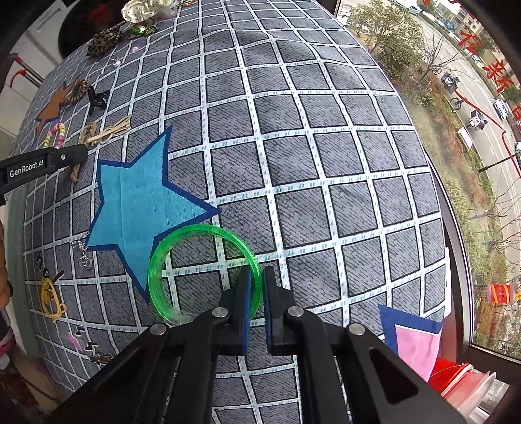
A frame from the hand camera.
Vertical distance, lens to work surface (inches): 5.2
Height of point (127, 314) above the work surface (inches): 0.0
